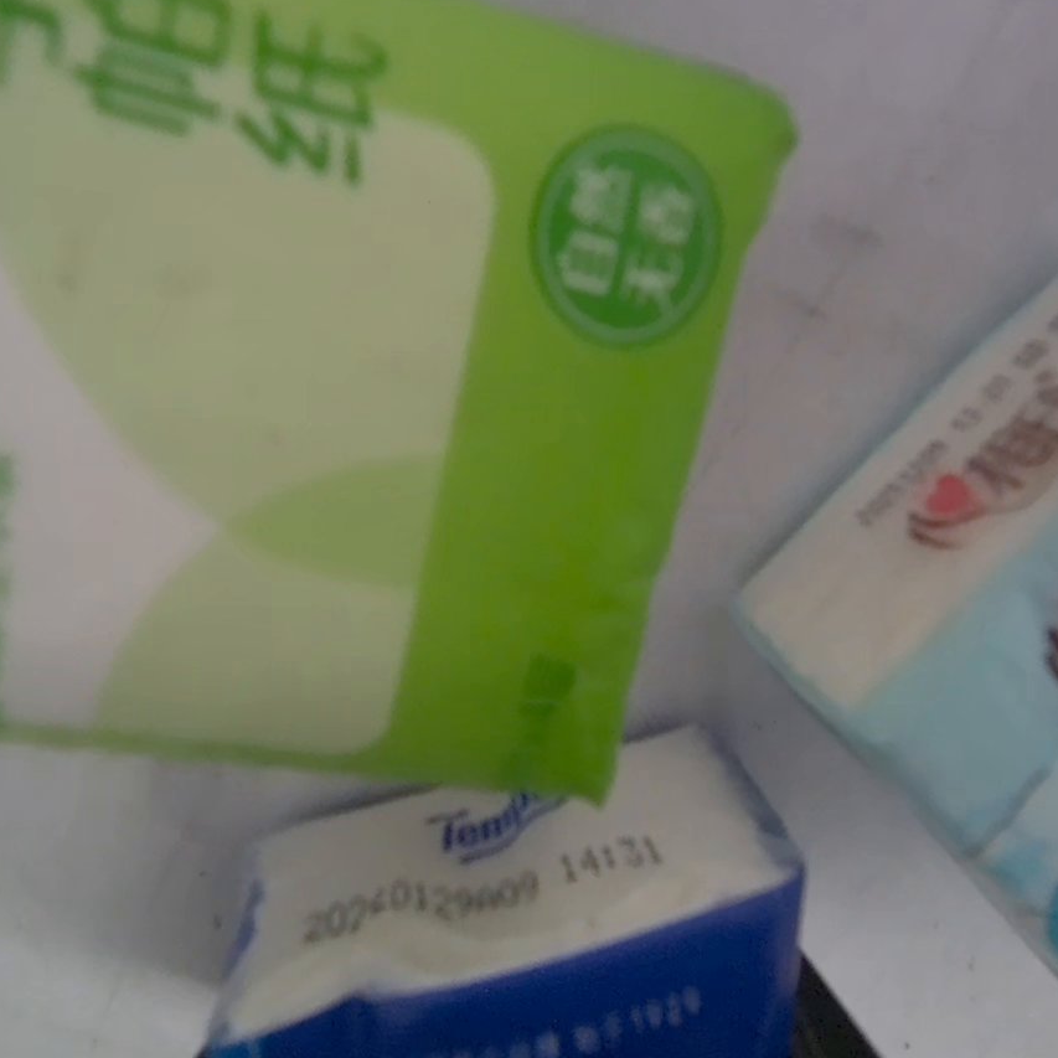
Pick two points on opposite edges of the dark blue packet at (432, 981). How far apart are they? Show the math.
Actual span ≈ 4.6 cm
Edges: (226, 981), (796, 981)
Span in the image = 796 - 226 = 570 px
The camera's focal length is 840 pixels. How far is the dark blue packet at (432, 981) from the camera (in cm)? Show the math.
Distance = focal length * actual span / span in the image = 840 * 4.6 / 570 = 6.8 cm
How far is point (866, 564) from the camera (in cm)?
7.8
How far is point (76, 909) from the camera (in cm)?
8.8
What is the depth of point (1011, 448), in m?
0.075
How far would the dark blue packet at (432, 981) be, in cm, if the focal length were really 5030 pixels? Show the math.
Distance = focal length * actual span / span in the image = 5030 * 4.6 / 570 = 40.6 cm
